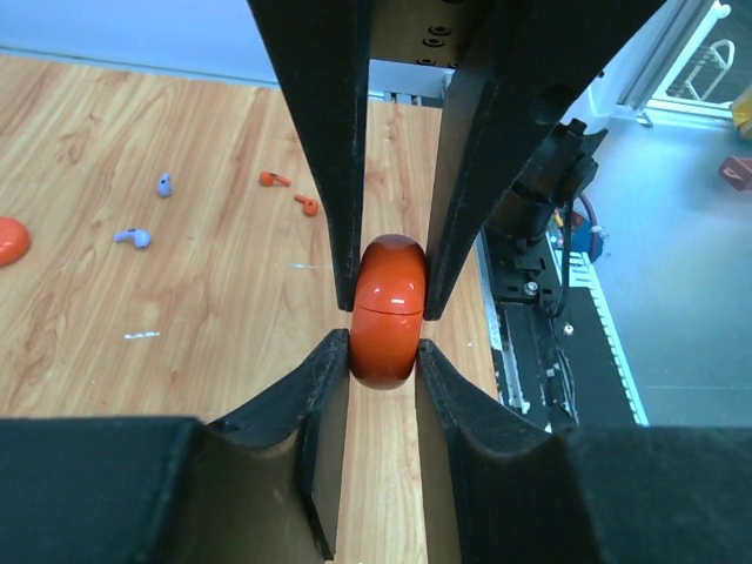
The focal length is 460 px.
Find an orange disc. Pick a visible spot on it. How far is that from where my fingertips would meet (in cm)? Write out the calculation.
Where the fingertips would meet: pixel (380, 343), depth: about 14.9 cm
Orange disc: pixel (6, 241), depth: about 38.1 cm
Ahead = object depth - fingertip depth = 38.1 - 14.9 = 23.2 cm
Right of the fingertips: about -31.6 cm
Down from the fingertips: about -5.6 cm
Distance = sqrt(ahead^2 + right^2 + down^2) = sqrt(23.2^2 + (-31.6)^2 + (-5.6)^2) = 39.6 cm
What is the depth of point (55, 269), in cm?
39.2
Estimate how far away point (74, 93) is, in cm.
53.4
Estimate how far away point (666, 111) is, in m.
0.715
